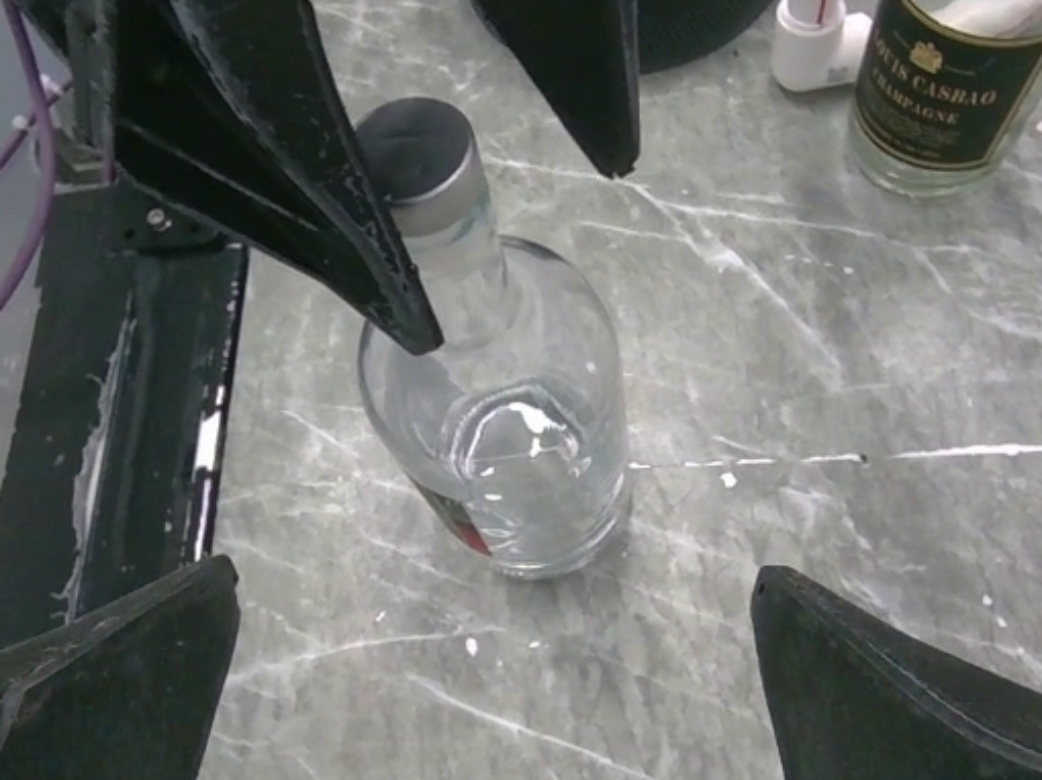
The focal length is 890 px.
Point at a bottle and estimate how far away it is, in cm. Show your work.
Location: (497, 413)
Endpoints: (369, 418), (571, 268)
Apparent size = √((571 − 369)² + (418 − 268)²) = 252 px
Actual size ≈ 8.0 cm
Distance = focal length × actual size ÷ apparent size = 890 × 8.0 ÷ 252 = 28.3 cm
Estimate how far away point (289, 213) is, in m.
0.194
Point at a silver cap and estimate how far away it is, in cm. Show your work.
Location: (413, 133)
Endpoints: (403, 99), (446, 229)
Apparent size = √((446 − 403)² + (229 − 99)²) = 137 px
Actual size ≈ 3.4 cm
Distance = focal length × actual size ÷ apparent size = 890 × 3.4 ÷ 137 = 22.1 cm
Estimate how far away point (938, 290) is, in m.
0.436
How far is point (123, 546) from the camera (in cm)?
44.8
